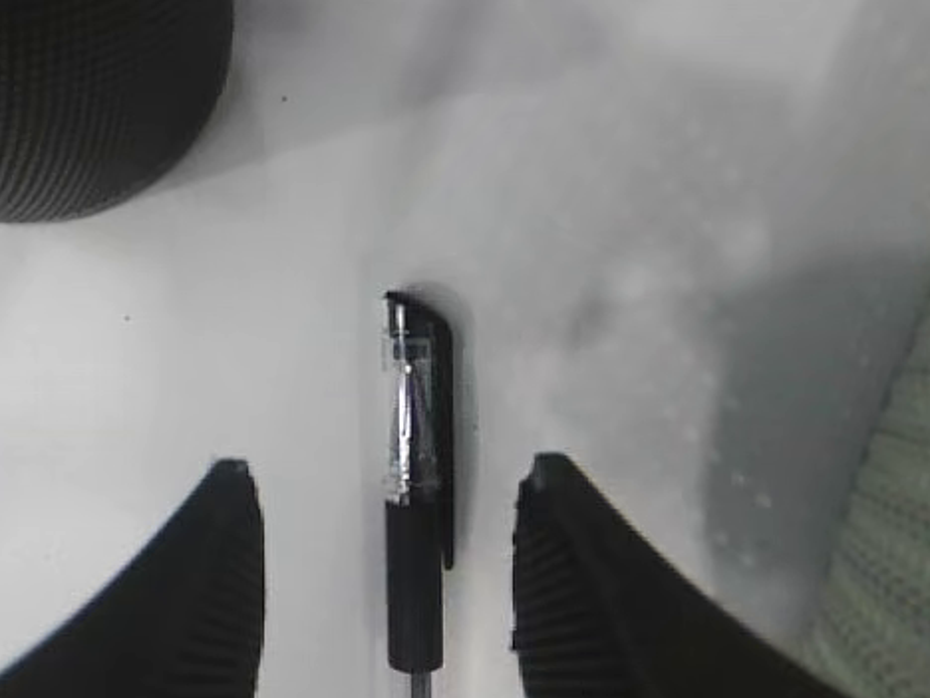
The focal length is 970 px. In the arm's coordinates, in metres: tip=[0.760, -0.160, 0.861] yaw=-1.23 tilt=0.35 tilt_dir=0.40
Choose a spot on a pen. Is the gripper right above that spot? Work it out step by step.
Pen: at (418, 337)
Going straight down, the gripper lands at: (384, 390)
Error right in the picture: about 0.007 m
Error up in the picture: about 0.010 m
Picture right, in the arm's axes = (cos(yaw), sin(yaw)) = (cos(-1.23), sin(-1.23)) = (0.334, -0.942)
Picture up, in the arm's axes = (-sin(yaw), cos(yaw)) = (0.942, 0.334)
Move = error right * picture right + error up * picture up = 0.007 * (0.334, -0.942) + 0.010 * (0.942, 0.334) = (0.012, -0.003) m
Goal = tip + move = (0.760, -0.160) + (0.012, -0.003) = (0.772, -0.163) m
Length of the move = sqrt(0.012^2 + (-0.003)^2) = 0.012 m
Lined up (within 0.02 m)? 0.012 < 0.02, so yes
